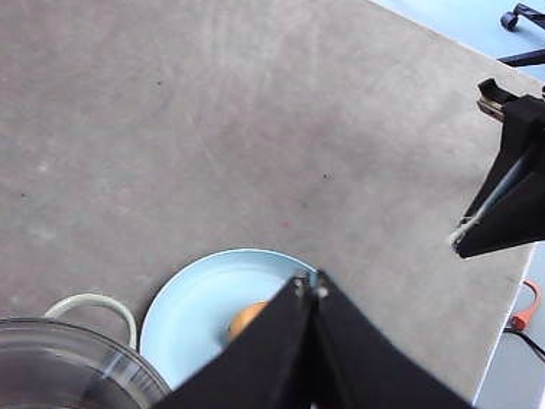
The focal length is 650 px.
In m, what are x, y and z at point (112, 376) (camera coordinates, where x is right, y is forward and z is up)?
(-0.111, 0.477, -0.120)

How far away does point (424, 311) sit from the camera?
0.664 m

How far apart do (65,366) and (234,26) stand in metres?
0.569

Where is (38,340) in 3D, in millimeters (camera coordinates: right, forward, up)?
(-159, 467, -92)

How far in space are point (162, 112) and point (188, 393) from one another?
725 mm

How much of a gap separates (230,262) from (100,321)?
135mm

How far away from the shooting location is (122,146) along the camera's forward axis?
74.7cm

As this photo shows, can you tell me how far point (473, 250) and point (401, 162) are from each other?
0.476 m

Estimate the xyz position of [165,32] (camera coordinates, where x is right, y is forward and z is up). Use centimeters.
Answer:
(-14.3, 87.8, 23.1)

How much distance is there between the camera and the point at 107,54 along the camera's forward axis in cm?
83.5

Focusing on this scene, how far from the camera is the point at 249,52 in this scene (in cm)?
87.6

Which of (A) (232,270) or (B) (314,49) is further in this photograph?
(B) (314,49)

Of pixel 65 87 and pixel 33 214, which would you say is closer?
pixel 33 214

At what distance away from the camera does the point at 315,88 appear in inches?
33.50

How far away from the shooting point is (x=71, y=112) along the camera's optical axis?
0.767 m

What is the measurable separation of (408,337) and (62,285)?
13.10 inches

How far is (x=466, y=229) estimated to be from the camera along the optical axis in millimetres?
320

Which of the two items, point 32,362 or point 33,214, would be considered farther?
point 33,214

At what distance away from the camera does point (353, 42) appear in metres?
0.919

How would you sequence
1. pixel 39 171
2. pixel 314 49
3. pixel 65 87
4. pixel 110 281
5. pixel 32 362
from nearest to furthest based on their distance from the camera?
pixel 32 362, pixel 110 281, pixel 39 171, pixel 65 87, pixel 314 49

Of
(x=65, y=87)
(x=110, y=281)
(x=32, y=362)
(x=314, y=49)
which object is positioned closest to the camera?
(x=32, y=362)

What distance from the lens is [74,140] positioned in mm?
743

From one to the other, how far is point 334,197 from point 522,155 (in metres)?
0.430
